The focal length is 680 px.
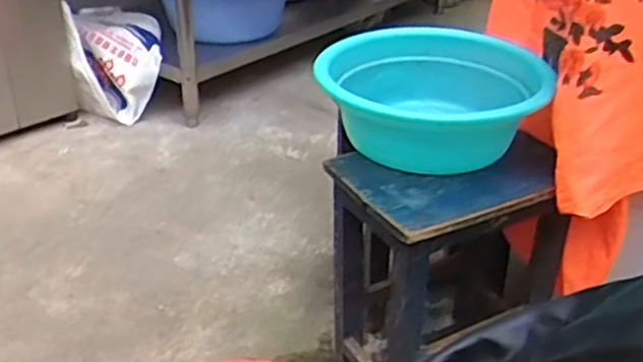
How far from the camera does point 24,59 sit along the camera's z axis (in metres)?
1.878

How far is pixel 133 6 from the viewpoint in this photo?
91.30 inches

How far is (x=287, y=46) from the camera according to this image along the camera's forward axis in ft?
7.492

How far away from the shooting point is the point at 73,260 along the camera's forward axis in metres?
1.444

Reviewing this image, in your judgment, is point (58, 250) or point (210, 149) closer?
point (58, 250)

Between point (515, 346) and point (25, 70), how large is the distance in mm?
1856

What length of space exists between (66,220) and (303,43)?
1063 mm

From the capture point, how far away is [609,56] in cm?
86.2

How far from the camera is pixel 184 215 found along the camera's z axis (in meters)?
1.593

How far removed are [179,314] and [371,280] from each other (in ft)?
1.328

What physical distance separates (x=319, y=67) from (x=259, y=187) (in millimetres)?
730

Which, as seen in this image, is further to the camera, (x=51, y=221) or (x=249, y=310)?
(x=51, y=221)

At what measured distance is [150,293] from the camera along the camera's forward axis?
1351mm

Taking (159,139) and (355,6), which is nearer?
(159,139)

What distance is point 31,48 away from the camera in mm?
1882

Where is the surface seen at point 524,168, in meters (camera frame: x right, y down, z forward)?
(0.295, -0.019, 0.997)

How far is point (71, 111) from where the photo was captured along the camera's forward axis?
1997 mm

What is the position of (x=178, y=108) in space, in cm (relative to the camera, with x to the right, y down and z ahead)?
(-43.4, -22.1, 207.8)

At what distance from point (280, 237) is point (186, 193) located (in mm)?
278

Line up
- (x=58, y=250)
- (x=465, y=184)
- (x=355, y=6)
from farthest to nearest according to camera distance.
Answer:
(x=355, y=6) > (x=58, y=250) > (x=465, y=184)

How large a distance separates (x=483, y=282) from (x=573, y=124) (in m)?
0.489

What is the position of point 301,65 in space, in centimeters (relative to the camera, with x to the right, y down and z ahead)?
(-6.7, -38.8, 230.1)

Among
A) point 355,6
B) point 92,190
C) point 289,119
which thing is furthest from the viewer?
point 355,6
